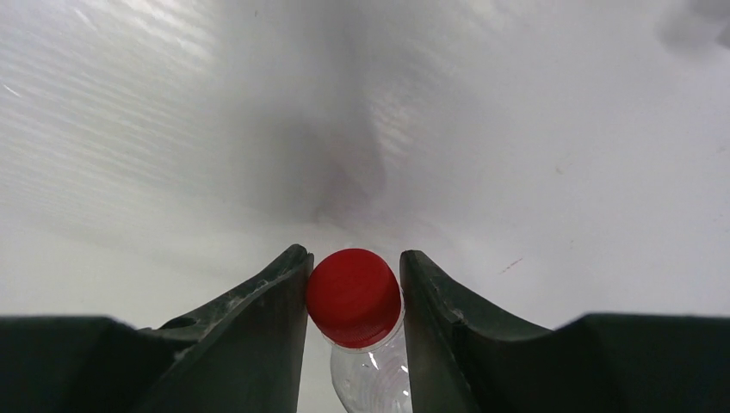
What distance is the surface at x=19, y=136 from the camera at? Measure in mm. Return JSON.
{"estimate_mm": 119}
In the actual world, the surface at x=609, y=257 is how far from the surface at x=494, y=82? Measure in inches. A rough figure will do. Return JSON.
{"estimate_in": 6}
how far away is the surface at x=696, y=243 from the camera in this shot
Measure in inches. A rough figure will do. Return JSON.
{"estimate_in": 9}
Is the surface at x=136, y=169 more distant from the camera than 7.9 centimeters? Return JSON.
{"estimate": true}
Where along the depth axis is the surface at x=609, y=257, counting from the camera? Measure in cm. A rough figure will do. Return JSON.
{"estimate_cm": 23}
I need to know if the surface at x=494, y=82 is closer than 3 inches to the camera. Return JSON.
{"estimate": false}
